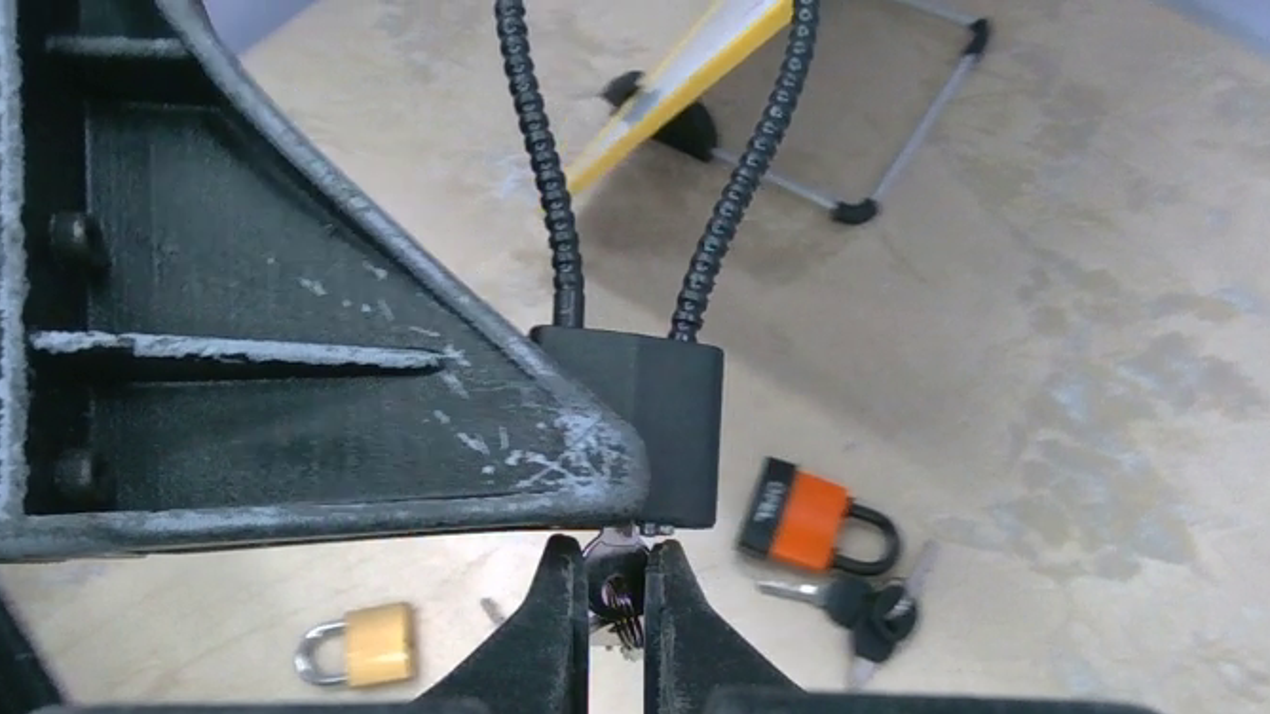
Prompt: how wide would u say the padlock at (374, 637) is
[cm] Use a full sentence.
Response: Edge to edge, the padlock at (374, 637) spans 3.6 centimeters.

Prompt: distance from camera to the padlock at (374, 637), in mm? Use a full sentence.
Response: Looking through the camera, the padlock at (374, 637) is about 386 millimeters away.

